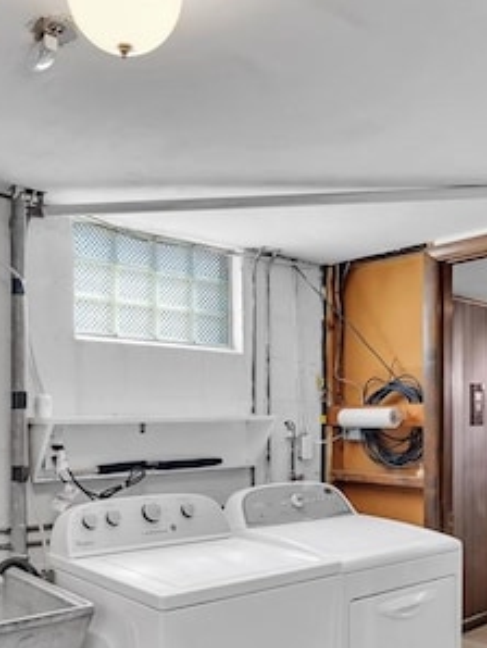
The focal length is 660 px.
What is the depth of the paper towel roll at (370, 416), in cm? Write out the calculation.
Edges: (336, 418), (403, 417)
Physical span ~ 33.0 cm
Apparent span = sqrt((403 - 336)**2 + (418 - 417)**2) = 67 px
Depth = focal length * physical span / apparent span = 660 * 33.0 / 67 = 325.1 cm
